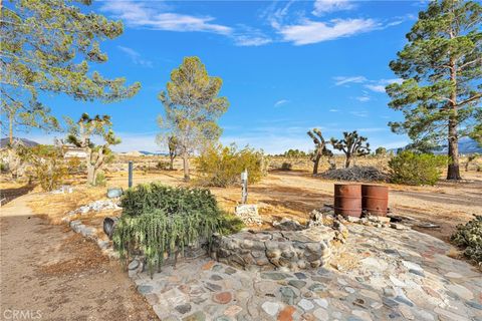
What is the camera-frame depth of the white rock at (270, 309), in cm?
277.7
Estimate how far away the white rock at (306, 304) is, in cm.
281.2
